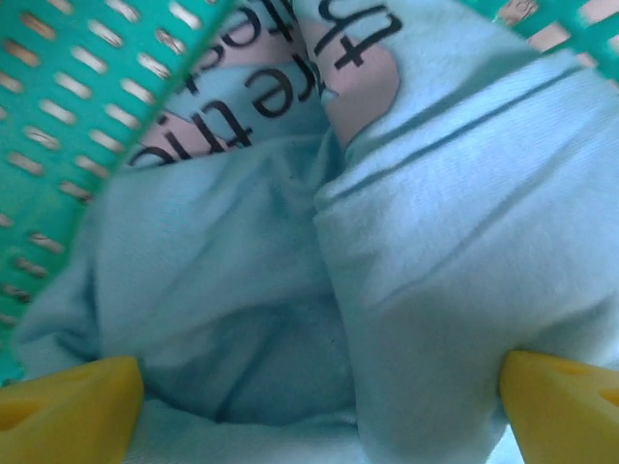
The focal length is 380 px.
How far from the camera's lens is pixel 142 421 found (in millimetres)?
94

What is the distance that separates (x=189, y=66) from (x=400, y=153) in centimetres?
7.4

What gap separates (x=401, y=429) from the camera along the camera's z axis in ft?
0.290

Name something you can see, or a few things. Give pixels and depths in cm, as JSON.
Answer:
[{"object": "light blue t-shirt", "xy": [290, 290], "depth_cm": 10.8}]

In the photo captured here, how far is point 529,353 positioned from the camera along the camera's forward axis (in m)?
0.086

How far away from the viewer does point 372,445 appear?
0.093m

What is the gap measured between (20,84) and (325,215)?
0.324 ft

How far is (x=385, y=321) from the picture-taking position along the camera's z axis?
8.4 cm

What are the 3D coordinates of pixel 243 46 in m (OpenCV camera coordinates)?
(-0.020, -0.055, 0.110)

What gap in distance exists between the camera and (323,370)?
107mm

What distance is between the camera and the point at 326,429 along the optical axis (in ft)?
0.327

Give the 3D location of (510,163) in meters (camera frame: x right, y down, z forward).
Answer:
(0.043, -0.015, 0.081)

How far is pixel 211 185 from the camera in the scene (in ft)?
0.368

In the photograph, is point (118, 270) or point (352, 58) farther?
point (118, 270)

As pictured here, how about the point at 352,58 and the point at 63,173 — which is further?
the point at 63,173

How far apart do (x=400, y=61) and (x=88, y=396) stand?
0.095 meters

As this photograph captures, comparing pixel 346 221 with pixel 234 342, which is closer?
pixel 346 221

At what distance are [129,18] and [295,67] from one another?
5.0 cm
